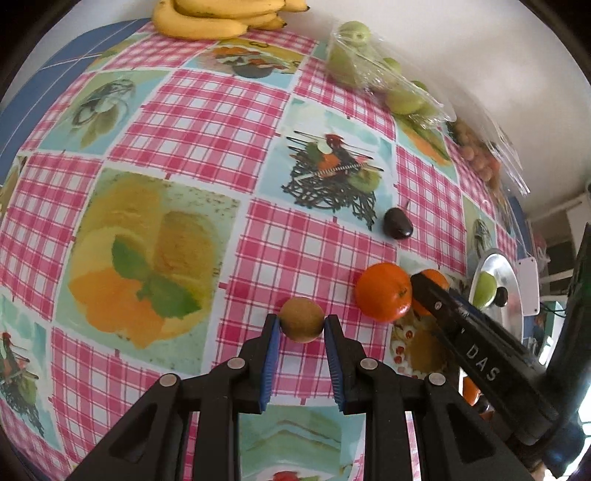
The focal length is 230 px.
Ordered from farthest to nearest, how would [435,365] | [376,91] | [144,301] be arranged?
[376,91]
[435,365]
[144,301]

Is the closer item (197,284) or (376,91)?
(197,284)

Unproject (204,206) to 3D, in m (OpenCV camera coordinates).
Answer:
(-0.062, -0.035, 0.136)

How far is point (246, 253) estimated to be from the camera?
140 mm

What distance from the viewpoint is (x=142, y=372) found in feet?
0.333

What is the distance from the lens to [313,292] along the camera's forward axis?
0.150 meters

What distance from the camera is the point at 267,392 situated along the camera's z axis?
76 mm

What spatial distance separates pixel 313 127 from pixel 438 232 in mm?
168

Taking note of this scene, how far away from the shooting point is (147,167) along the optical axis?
126 millimetres

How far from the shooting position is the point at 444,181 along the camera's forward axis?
0.237 m

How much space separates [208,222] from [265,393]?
4.17 inches

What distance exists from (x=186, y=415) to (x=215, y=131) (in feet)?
0.596

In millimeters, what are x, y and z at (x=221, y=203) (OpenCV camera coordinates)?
(-52, -37, 140)

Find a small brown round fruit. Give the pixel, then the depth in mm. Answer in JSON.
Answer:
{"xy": [302, 315], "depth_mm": 120}

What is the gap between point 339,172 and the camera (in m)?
0.179

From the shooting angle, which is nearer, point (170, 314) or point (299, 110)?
point (170, 314)

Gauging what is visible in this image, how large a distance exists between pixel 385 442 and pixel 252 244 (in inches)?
5.01

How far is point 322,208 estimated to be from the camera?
16.5cm
